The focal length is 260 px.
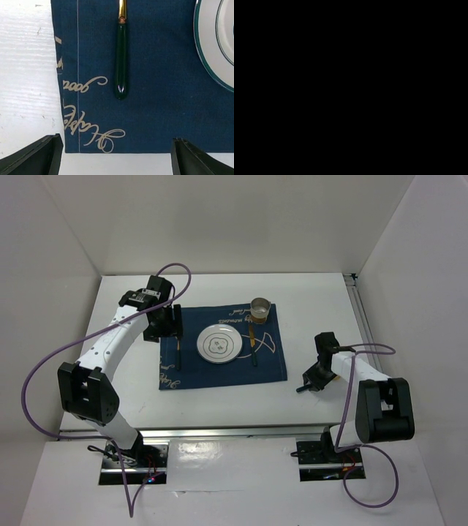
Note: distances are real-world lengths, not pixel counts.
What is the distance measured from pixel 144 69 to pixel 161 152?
114 mm

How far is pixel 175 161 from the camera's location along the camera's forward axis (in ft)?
0.460

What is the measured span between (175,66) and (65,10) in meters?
0.128

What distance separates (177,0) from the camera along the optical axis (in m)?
0.263

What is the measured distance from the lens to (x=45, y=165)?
0.129m

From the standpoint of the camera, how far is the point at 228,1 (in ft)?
0.856

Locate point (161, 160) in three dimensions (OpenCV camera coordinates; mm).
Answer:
(59, 98, 337)

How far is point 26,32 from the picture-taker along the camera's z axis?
27.5cm

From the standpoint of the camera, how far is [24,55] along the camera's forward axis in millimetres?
284

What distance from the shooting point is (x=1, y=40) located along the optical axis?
0.279 metres

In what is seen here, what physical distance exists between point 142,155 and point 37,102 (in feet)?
0.481

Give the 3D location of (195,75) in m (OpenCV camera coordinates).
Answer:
(0.087, -0.013, 0.291)

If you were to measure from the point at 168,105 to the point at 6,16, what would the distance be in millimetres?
196

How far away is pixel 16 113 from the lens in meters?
0.309

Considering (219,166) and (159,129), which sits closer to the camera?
(219,166)

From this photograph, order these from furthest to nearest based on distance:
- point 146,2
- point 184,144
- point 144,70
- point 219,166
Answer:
point 144,70 → point 146,2 → point 184,144 → point 219,166

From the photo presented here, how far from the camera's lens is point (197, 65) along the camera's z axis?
0.287 metres

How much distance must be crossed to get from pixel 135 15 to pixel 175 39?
49 mm

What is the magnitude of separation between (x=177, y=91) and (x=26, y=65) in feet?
0.559

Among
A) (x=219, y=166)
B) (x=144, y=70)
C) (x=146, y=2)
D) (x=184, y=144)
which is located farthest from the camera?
(x=144, y=70)

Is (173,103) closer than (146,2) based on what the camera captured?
No

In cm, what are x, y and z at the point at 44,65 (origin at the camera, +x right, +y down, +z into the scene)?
(-7.9, -2.3, 28.8)

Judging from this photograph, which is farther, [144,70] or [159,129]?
[159,129]
